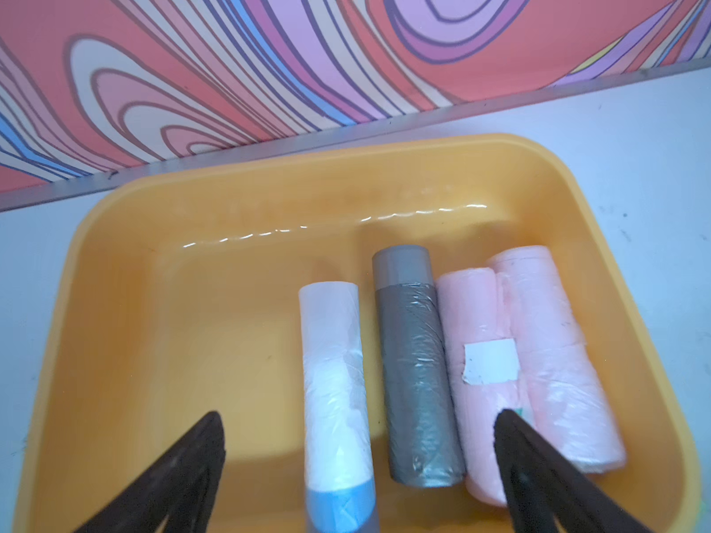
between the spot at pixel (403, 168) and the grey roll located at (417, 369) which is further from camera
the spot at pixel (403, 168)
Does the camera see the spot at pixel (21, 299) from a shorter distance than the spot at pixel (22, 438)? Return a boolean.
false
I want to know how far the orange-yellow storage box located at (343, 156) is from the camera.
approx. 218 mm
